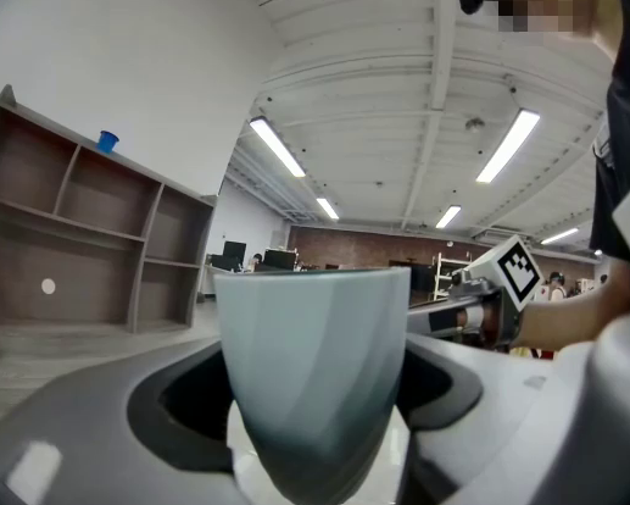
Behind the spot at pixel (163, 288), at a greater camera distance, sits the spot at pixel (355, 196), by 3.27 m.
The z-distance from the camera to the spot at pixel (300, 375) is 0.07 m.
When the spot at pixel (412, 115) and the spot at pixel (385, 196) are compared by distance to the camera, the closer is the spot at pixel (412, 115).
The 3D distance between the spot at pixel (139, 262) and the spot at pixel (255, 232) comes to 4.16 m.
